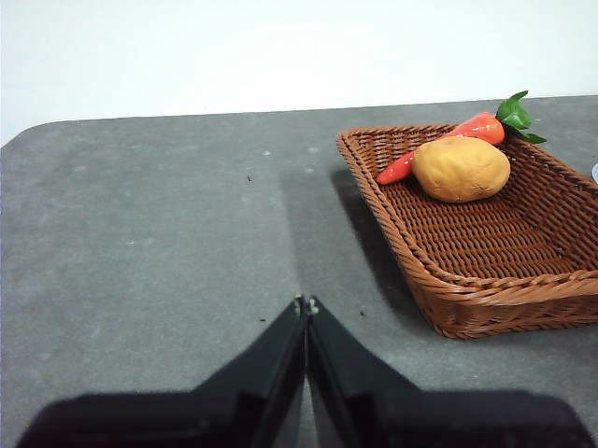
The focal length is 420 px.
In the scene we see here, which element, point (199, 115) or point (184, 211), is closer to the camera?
point (184, 211)

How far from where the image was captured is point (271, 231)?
1.317 feet

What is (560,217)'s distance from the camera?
36.7 centimetres

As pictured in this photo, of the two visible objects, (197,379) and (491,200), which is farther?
(491,200)

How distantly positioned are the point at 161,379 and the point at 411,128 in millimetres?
376

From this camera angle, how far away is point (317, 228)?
0.407m

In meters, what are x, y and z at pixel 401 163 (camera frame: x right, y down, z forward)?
(0.102, -0.065, 0.454)

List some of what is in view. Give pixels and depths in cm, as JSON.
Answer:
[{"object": "wicker basket", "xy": [439, 280], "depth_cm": 24.9}]

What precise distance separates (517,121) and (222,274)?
13.84 inches

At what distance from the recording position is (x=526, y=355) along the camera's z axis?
0.908 ft

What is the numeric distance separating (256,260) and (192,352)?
0.344 ft

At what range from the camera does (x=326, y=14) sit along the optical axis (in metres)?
0.675

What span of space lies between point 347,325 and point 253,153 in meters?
0.334

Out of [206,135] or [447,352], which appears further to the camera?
[206,135]

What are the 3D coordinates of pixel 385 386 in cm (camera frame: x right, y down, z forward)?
(1.5, 3.0, 7.9)

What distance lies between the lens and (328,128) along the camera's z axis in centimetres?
66.3

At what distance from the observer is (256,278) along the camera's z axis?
0.341 meters

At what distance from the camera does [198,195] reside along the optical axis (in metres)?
0.462
